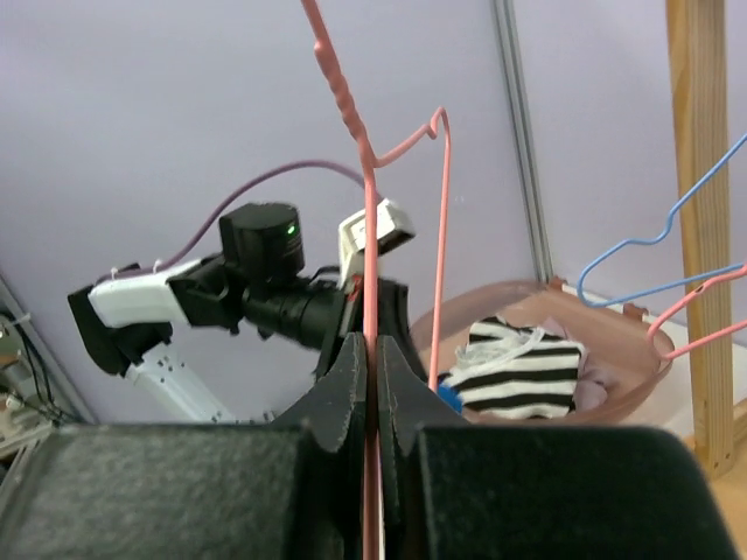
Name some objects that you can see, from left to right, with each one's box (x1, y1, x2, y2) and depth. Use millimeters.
- black white striped cloth: [440, 316, 584, 420]; 694 mm
- wooden post: [666, 0, 734, 477]; 354 mm

